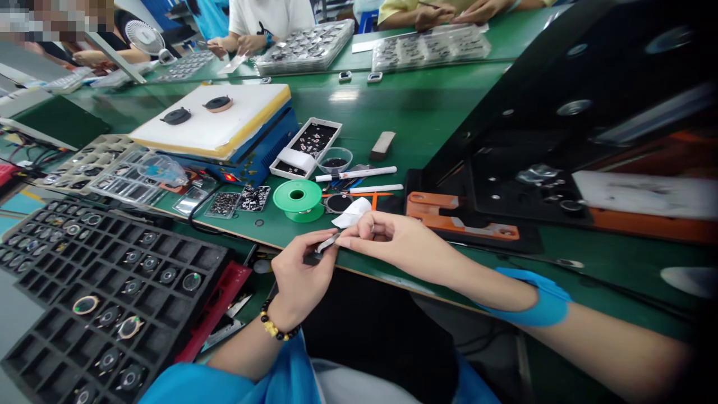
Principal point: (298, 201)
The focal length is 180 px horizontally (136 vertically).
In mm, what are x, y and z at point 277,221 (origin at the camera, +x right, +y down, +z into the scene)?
(-37, 48, 315)

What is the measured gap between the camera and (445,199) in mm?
253

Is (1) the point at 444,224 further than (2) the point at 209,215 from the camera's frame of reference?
No

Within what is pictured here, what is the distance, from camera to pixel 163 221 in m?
0.648

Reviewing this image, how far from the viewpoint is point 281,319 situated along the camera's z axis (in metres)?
0.225

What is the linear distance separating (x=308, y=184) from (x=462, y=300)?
0.867 ft

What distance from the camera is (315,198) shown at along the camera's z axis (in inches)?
9.87

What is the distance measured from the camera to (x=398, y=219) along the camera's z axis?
0.194 metres

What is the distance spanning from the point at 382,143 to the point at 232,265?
544 mm

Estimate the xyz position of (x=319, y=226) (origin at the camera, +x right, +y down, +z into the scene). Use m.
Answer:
(0.037, 0.057, 0.298)

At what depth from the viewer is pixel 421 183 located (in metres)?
0.283

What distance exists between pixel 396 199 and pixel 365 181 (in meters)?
0.069

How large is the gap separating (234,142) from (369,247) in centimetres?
25.2

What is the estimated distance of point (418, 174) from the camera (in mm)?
292

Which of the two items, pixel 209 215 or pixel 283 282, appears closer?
pixel 283 282

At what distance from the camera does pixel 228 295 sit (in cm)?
45.9

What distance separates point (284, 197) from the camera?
0.261 m

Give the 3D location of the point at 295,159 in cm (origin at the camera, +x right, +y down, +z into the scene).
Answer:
(-0.4, -10.1, 31.9)

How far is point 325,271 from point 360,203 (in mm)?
144

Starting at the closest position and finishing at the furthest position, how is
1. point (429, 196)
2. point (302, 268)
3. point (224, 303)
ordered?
1. point (302, 268)
2. point (429, 196)
3. point (224, 303)

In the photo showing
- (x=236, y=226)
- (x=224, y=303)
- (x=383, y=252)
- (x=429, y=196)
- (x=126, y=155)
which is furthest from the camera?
(x=126, y=155)

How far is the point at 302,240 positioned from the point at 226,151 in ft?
0.627

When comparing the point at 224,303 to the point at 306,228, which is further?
the point at 224,303
